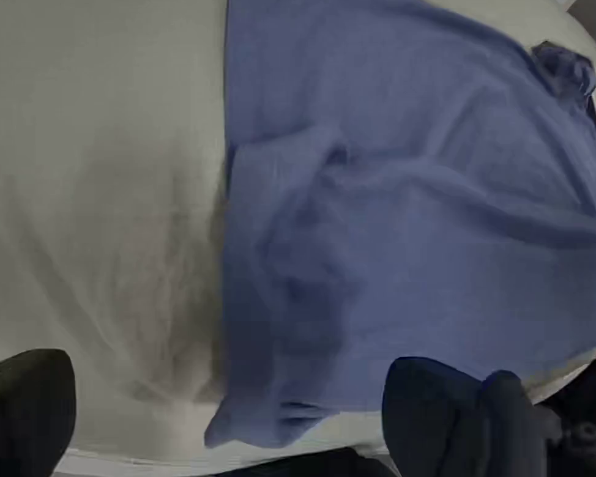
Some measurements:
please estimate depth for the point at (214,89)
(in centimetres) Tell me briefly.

Close to 18.0 centimeters.

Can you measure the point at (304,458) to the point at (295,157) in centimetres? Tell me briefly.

That's roughly 18.1 centimeters.

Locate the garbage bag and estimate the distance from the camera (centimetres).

No garbage bag in view, so I can't say.

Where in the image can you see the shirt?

(405,147)

